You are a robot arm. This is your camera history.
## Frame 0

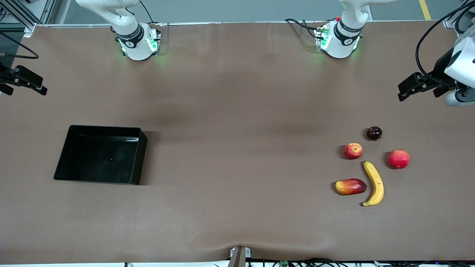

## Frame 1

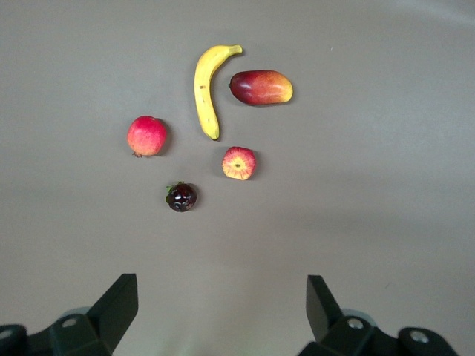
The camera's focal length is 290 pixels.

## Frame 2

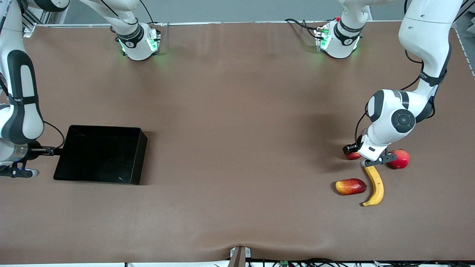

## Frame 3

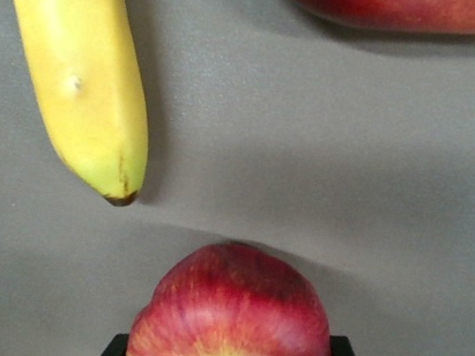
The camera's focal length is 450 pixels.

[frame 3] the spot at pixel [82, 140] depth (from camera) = 15.4 cm
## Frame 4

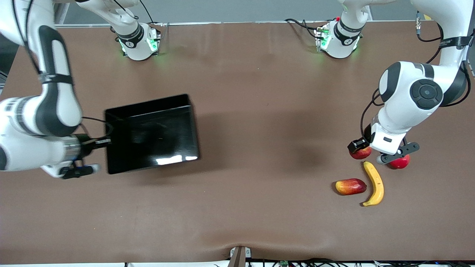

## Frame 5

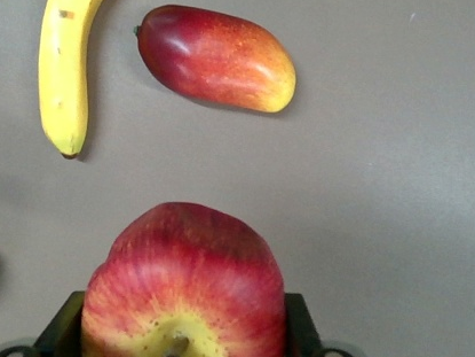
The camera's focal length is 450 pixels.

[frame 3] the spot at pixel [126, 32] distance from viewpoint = 15.7 cm
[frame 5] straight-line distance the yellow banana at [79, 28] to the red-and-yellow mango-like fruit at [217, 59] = 10.9 cm
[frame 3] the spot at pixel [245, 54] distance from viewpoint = 17.7 cm
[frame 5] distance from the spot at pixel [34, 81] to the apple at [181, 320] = 29.4 cm
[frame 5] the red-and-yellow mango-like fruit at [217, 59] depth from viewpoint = 30.1 cm
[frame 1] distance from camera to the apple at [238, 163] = 56.1 cm
